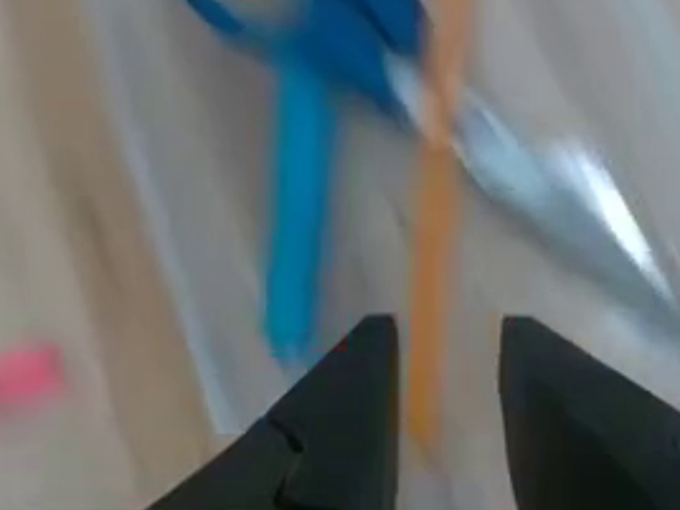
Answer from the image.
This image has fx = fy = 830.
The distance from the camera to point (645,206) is two hundred fourteen millimetres.
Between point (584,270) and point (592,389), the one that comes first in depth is point (592,389).
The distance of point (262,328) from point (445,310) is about fifty millimetres.
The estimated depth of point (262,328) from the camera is two hundred thirty millimetres.
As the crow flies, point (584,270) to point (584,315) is twelve millimetres.
